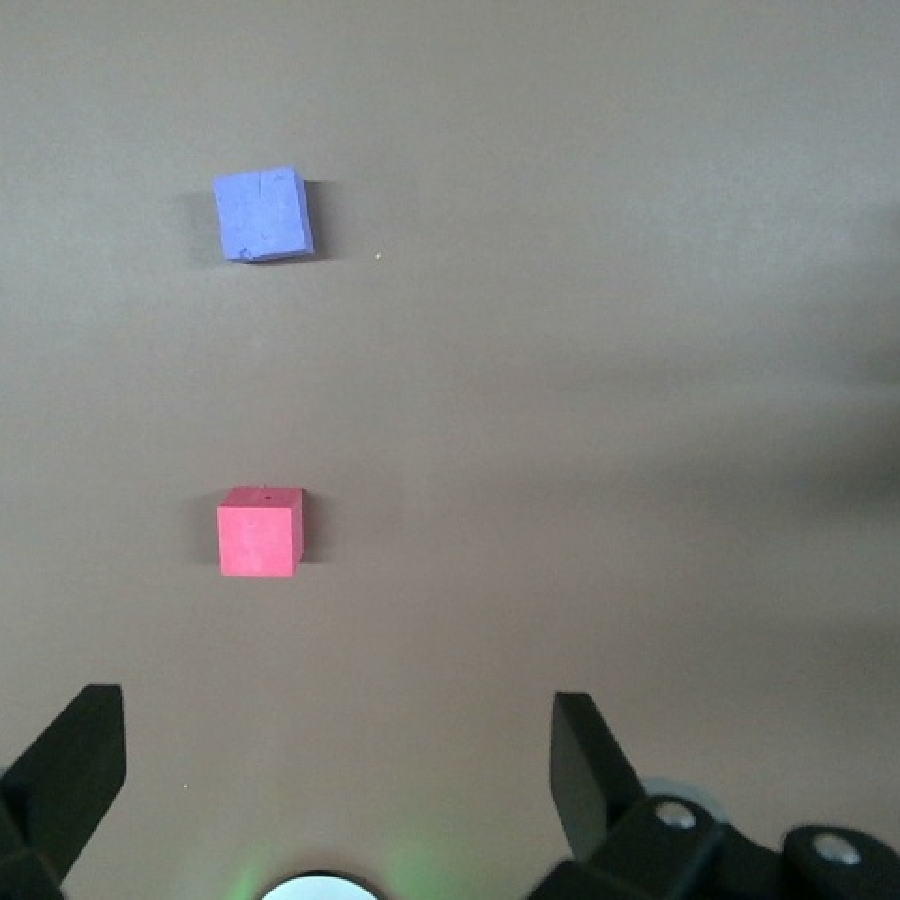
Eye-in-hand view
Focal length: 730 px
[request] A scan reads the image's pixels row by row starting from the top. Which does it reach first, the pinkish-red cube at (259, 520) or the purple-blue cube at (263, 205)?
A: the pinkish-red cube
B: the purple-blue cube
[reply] B
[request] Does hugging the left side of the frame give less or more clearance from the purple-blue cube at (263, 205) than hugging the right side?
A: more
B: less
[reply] B
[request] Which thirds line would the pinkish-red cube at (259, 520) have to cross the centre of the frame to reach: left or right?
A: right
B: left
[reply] A
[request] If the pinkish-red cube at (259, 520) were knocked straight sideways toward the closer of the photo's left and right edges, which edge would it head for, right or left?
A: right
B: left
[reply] B
